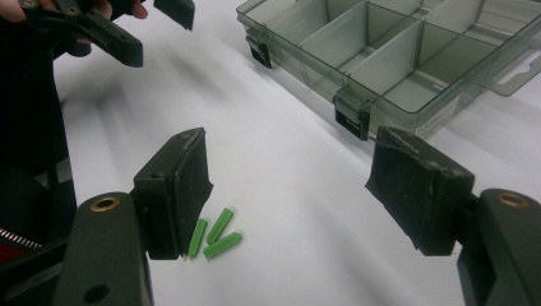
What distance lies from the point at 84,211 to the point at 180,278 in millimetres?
123

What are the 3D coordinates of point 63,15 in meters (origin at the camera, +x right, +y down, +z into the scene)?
(-0.138, -0.092, 0.184)

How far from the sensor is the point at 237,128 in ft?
0.75

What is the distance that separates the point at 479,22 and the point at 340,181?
0.17 metres

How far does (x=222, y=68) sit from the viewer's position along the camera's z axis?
285 millimetres

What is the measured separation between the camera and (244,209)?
0.608 ft

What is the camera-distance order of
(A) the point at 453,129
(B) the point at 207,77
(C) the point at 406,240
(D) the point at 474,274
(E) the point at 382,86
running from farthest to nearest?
(B) the point at 207,77
(E) the point at 382,86
(A) the point at 453,129
(C) the point at 406,240
(D) the point at 474,274

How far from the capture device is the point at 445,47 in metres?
0.17

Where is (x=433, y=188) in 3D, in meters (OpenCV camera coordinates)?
(0.042, 0.009, 0.071)

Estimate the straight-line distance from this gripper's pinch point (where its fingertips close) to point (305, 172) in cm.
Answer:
7.6

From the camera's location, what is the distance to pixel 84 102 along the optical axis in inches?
13.38

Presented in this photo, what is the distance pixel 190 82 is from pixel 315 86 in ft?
0.47

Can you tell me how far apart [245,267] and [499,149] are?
0.530ft

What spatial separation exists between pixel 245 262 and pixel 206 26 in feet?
0.97

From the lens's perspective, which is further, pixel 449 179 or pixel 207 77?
pixel 207 77

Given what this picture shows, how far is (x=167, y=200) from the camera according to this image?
71mm

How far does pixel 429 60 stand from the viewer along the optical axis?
0.624ft

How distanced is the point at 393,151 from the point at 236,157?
0.464 ft

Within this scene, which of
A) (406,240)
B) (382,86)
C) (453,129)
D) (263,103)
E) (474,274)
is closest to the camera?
(474,274)

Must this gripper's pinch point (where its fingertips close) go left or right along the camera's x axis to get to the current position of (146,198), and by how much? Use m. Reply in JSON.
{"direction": "left", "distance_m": 0.041}

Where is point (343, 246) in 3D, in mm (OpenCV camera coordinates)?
(41, 52, 153)

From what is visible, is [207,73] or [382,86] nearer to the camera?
[382,86]

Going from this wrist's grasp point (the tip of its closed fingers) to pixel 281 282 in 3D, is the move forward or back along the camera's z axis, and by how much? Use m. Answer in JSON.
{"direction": "forward", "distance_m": 0.041}

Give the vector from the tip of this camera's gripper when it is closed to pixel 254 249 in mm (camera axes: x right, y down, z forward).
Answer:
(-18, 50, 56)

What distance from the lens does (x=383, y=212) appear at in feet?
0.51

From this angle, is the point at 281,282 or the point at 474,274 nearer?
the point at 474,274

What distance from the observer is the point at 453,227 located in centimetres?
7.2
